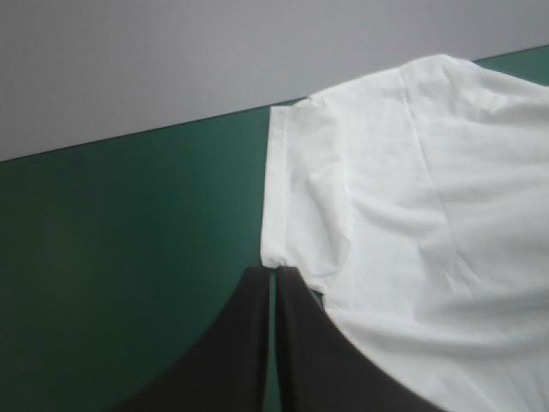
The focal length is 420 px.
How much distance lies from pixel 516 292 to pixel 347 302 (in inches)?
5.85

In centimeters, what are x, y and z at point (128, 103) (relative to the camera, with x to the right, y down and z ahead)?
(-15.9, -9.1, 47.4)

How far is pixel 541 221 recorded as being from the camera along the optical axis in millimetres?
405

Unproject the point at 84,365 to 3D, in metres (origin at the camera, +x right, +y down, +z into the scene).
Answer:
(-0.154, 0.149, 0.354)

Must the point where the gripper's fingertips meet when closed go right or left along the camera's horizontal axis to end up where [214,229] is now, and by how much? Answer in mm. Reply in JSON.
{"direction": "left", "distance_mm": 56}

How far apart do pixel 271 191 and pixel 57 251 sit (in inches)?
8.24

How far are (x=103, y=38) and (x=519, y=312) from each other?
1.704 feet

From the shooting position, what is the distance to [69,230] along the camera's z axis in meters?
0.41

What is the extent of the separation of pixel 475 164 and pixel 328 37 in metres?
0.23

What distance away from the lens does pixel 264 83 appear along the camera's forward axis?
0.49m

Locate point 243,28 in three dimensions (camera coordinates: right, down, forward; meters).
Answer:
(-0.034, -0.190, 0.518)

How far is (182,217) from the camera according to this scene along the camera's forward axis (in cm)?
41.4

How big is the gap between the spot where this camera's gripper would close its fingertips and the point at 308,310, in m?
0.03

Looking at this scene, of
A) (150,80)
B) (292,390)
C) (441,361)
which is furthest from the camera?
(150,80)

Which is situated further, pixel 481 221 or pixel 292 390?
pixel 481 221

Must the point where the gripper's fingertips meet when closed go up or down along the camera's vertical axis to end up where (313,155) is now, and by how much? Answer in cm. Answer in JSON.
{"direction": "up", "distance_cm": 6.2}

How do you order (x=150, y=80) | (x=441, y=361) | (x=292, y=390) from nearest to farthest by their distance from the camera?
(x=292, y=390) < (x=441, y=361) < (x=150, y=80)

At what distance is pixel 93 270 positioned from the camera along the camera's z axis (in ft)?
1.28

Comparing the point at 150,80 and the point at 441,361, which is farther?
the point at 150,80

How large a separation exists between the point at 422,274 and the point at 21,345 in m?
0.35

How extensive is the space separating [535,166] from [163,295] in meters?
0.39

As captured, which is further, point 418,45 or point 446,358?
point 418,45

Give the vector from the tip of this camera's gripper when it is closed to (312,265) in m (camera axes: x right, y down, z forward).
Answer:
(0.037, 0.043, 0.268)

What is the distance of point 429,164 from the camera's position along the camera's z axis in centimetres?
43.8

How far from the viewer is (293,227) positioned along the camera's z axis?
0.41 m

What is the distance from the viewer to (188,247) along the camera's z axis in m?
0.40

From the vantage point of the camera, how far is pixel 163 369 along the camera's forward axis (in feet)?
1.15
